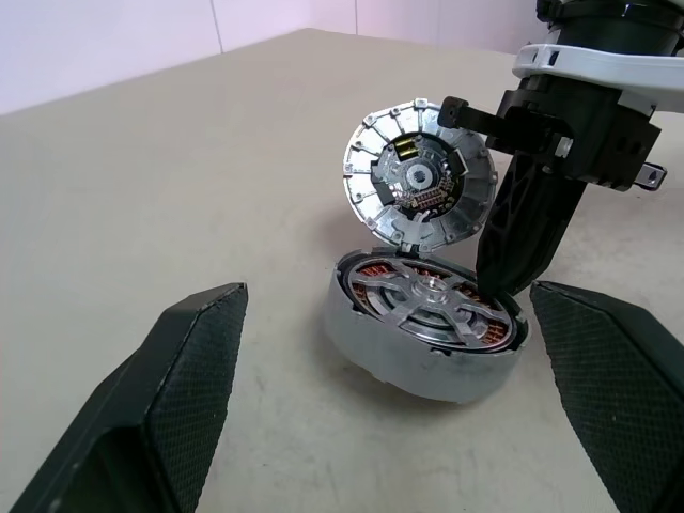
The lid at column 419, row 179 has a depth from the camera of 0.219 m.
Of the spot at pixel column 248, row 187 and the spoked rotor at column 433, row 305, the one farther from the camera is the spot at pixel column 248, row 187.
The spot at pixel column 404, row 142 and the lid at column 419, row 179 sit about 0.020 m from each other.
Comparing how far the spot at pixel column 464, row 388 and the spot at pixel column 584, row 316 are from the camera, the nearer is the spot at pixel column 584, row 316.
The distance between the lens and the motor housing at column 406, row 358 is 0.162 m.
